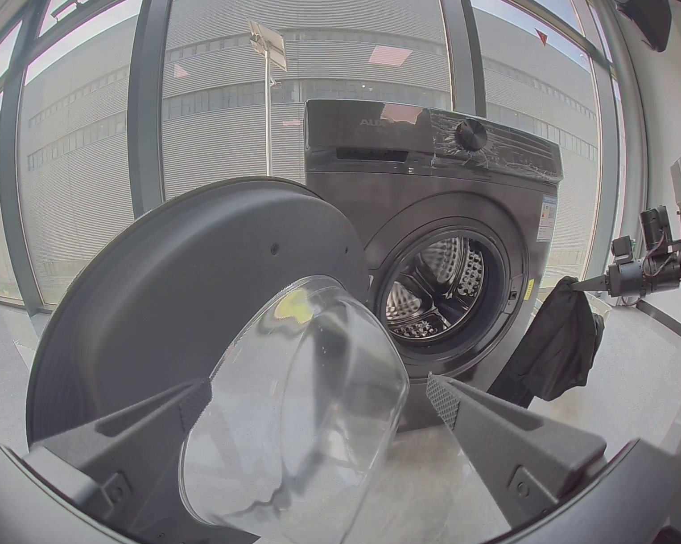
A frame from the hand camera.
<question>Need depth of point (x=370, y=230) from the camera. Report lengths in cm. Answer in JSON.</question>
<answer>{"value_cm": 40.7}</answer>
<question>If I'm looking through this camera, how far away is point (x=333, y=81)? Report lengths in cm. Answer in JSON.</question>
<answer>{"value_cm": 84.3}</answer>
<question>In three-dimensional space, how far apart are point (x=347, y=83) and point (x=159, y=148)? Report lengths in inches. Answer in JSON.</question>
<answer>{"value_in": 36.2}</answer>
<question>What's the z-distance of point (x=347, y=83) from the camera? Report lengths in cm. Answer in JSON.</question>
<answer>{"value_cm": 85.3}</answer>
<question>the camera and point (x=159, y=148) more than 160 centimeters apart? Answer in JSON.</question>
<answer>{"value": false}</answer>
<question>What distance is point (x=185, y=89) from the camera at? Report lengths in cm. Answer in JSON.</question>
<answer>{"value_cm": 74.5}</answer>
